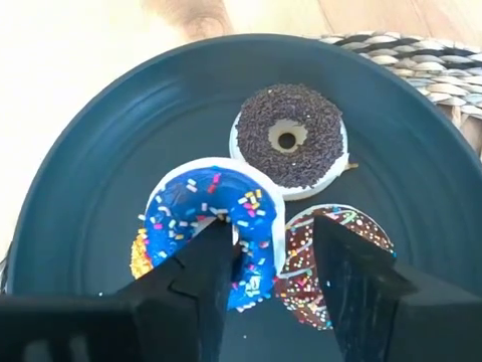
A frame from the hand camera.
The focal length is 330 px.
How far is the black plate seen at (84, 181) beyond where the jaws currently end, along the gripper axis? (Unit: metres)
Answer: 0.043 metres
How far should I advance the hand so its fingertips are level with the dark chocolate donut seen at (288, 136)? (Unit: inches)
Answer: 1.5 inches
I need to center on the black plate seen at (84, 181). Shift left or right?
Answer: Left
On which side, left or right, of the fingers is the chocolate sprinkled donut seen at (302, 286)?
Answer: Right
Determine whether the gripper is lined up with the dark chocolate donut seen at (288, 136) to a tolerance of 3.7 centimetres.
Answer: Yes
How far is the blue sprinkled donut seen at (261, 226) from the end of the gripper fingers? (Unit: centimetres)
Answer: 1.8 centimetres
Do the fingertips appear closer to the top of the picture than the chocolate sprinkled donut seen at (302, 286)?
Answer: Yes
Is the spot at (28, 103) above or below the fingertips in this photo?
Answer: Above
